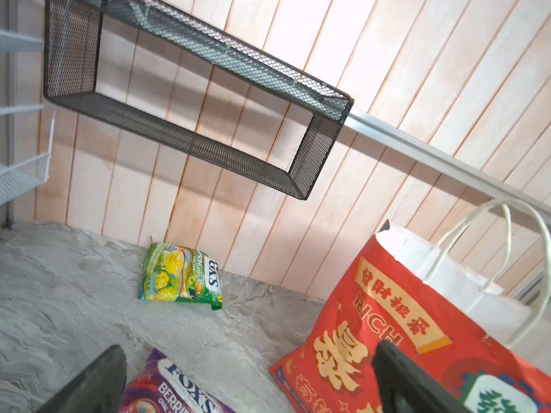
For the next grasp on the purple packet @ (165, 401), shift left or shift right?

My answer: left.

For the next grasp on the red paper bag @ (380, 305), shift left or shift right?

My answer: right.

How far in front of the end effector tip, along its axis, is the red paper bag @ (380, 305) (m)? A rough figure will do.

Approximately 0.13 meters.

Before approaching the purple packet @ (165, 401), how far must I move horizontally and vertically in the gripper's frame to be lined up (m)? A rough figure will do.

It's 0.09 meters left and 0.22 meters down.

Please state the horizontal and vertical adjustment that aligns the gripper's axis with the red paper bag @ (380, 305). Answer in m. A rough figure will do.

Go 0.14 meters right and 0.11 meters down.

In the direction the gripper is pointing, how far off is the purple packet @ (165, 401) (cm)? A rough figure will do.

I'd say 10 centimeters.

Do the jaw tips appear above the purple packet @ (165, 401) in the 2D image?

Yes.

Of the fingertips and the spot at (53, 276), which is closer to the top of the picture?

The spot at (53, 276) is nearer the top of the picture than the fingertips.

